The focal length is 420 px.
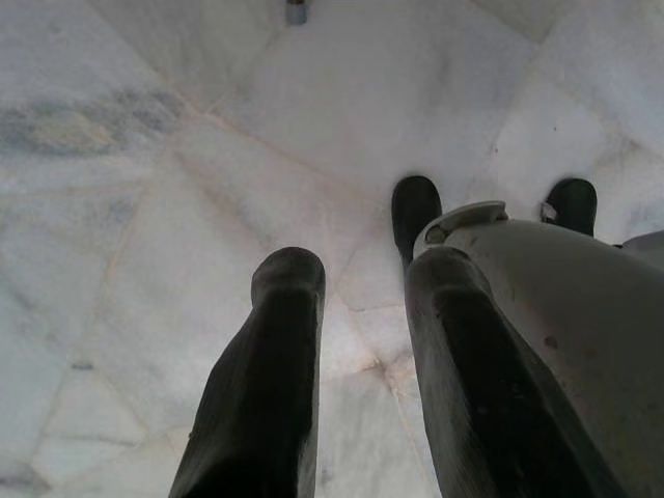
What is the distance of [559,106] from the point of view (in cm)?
55.0

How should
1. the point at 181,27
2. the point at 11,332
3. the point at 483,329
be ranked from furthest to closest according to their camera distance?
1. the point at 11,332
2. the point at 181,27
3. the point at 483,329

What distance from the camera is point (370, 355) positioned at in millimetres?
618

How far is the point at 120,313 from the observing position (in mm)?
615

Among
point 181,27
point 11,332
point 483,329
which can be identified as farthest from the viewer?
point 11,332

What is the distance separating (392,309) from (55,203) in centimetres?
49.6

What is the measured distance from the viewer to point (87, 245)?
59.6 cm

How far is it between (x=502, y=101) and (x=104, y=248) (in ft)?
1.909

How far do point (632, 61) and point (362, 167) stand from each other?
0.374 m

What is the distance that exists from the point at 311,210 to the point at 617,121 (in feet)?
1.388

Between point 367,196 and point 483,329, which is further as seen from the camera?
point 367,196

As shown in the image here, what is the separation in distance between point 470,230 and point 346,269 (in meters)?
0.352

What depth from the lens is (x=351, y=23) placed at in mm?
533

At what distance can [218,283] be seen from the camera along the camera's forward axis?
0.604 meters

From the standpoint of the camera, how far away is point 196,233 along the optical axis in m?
0.590

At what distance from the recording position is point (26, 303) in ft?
2.017

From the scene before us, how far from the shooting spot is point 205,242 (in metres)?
0.592

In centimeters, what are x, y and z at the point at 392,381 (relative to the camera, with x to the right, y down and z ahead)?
(8.5, 19.9, 62.5)

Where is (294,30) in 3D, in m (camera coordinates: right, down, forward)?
(-0.052, -0.275, 0.534)

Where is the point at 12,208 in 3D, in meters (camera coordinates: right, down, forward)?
(-0.451, -0.054, 0.588)

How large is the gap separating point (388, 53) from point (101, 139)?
39.9 cm

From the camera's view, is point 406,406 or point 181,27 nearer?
point 181,27
